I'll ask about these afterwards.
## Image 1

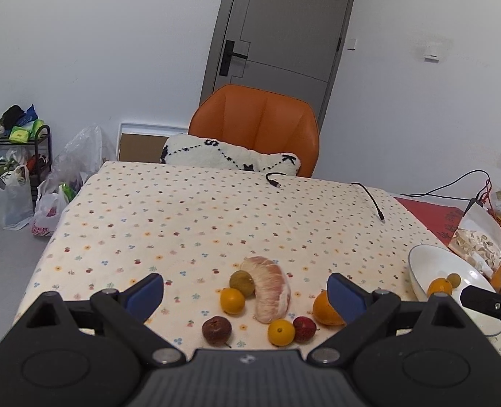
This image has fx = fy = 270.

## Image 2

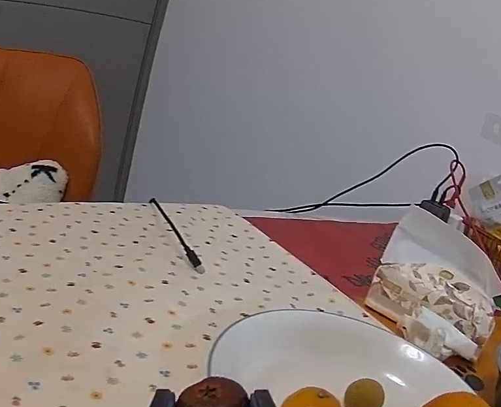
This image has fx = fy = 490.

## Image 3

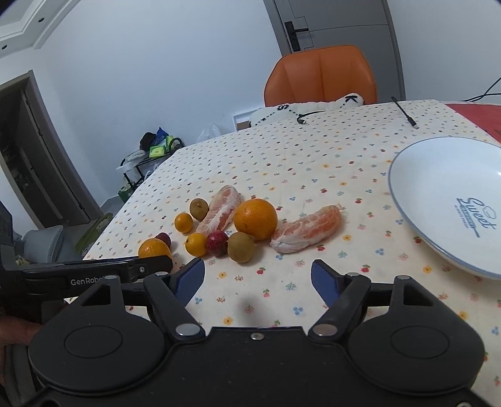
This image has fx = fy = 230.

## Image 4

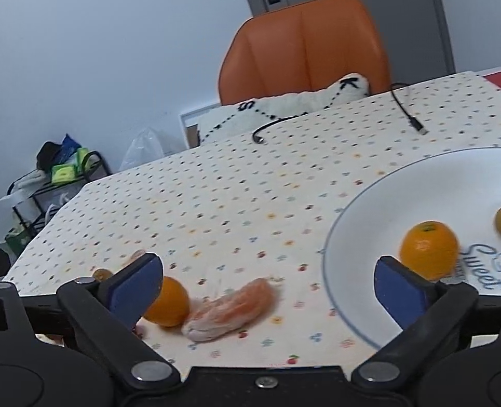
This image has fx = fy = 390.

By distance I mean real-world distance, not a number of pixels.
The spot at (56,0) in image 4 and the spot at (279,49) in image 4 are 54 inches apart.
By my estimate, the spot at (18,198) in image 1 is 44 inches from the camera.
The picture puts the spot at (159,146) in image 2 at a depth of 70 inches.
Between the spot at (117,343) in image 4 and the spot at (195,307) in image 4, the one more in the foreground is the spot at (117,343) in image 4.
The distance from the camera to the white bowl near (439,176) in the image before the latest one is 8 inches.
